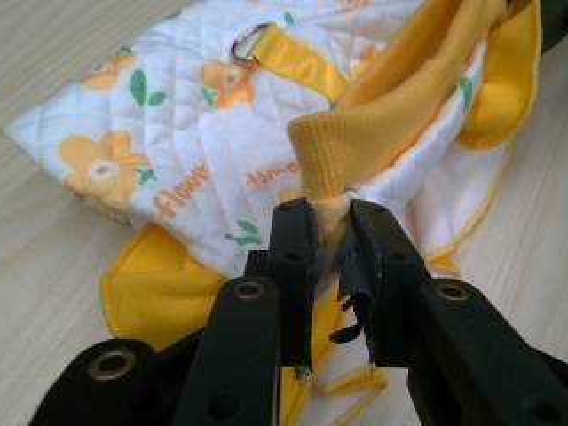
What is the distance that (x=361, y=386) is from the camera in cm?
13.4

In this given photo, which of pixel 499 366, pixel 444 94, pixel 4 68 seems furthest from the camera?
pixel 4 68

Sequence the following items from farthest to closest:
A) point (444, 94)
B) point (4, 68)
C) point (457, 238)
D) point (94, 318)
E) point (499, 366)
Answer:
1. point (4, 68)
2. point (457, 238)
3. point (94, 318)
4. point (444, 94)
5. point (499, 366)

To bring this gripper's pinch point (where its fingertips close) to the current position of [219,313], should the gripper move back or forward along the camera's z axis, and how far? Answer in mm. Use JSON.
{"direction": "back", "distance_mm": 49}

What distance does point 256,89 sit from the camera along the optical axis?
0.162m

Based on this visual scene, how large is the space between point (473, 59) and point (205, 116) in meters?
0.102

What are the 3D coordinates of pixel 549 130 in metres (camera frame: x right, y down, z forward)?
(0.139, -0.043, 0.196)

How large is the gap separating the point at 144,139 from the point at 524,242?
16.3 centimetres

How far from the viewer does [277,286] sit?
0.077 metres

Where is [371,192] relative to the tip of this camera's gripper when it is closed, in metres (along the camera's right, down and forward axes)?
(0.012, -0.013, -0.003)

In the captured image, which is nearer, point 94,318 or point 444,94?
point 444,94

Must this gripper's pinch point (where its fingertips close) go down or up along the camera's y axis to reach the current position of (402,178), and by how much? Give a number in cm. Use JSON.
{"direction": "up", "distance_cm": 1.8}

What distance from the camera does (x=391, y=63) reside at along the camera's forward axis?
0.141 metres

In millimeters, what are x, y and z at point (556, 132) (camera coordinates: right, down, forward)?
(143, -42, 196)

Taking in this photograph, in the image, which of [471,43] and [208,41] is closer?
[471,43]

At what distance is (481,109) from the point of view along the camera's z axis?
0.150m

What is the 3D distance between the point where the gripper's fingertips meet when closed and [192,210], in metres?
0.046

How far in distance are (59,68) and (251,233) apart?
5.96 inches

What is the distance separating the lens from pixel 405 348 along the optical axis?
0.074 metres

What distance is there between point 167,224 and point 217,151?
0.134 ft

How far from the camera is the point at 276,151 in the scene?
15.3 cm

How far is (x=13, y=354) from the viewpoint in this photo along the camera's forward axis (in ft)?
0.447

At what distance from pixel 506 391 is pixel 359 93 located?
4.75 inches

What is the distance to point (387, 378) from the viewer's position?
13.6 centimetres

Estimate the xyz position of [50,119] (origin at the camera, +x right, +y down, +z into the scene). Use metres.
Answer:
(-0.080, -0.032, 0.134)

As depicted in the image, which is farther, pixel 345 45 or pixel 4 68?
pixel 4 68
